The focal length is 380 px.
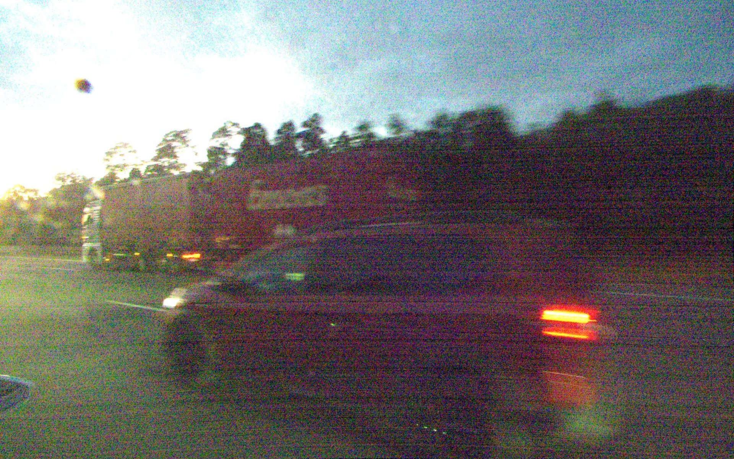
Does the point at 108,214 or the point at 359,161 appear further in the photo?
the point at 108,214

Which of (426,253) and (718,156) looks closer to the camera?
(426,253)

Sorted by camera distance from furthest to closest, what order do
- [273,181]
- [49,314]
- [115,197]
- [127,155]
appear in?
1. [127,155]
2. [115,197]
3. [273,181]
4. [49,314]

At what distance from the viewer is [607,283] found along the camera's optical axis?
2094 mm

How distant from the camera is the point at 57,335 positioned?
5919 mm

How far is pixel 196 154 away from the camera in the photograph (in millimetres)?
69321

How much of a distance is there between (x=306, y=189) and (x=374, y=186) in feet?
8.02

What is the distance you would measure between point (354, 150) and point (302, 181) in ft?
6.93

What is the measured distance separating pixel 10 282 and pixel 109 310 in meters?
8.77

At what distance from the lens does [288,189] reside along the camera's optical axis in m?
12.1

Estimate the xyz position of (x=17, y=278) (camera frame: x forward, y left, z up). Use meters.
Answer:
(14.25, 13.31, -1.53)

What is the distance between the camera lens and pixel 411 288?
258cm

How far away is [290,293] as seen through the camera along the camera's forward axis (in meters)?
3.22

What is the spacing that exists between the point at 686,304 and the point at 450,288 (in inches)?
353

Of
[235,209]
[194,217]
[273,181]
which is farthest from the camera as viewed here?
[194,217]

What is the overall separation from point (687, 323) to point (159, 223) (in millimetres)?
17488

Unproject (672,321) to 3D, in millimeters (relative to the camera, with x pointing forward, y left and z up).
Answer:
(6734, -5472, -1468)

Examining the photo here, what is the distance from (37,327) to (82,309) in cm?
181

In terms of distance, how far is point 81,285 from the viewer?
11.9m

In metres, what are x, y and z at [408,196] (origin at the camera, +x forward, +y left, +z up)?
(9.88, -1.07, 1.02)

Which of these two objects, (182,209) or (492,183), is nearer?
(182,209)

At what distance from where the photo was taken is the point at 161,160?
2710 inches

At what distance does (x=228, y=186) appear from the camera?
49.4 ft
